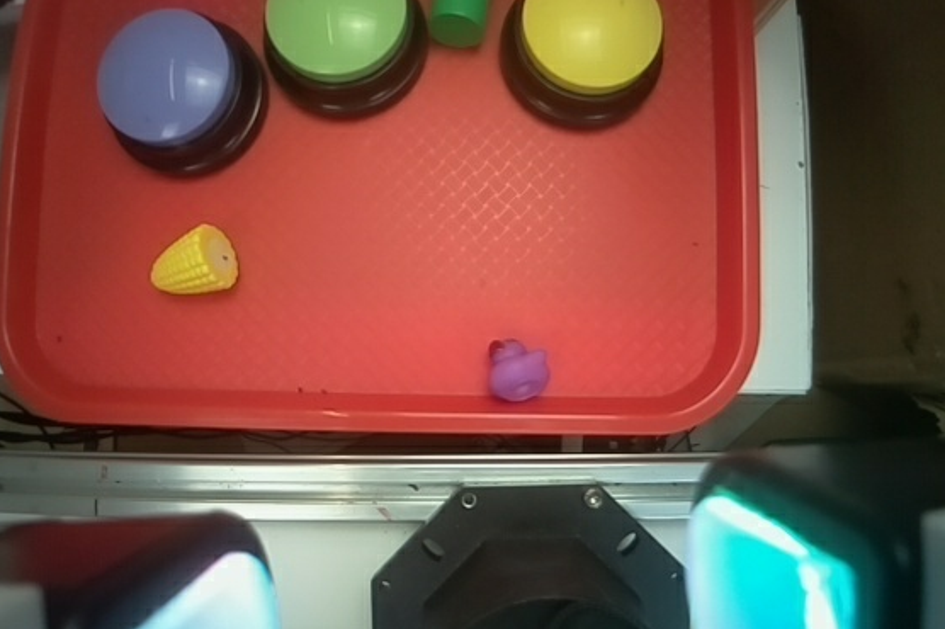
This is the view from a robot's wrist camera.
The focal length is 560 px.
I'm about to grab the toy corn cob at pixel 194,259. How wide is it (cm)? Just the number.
3.7
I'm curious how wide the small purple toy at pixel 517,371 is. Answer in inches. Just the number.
1.2
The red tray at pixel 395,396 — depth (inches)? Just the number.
11.4
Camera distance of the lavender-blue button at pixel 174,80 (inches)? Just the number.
10.1
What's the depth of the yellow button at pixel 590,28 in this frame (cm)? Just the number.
26.1
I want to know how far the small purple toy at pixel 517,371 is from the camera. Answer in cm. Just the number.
27.1
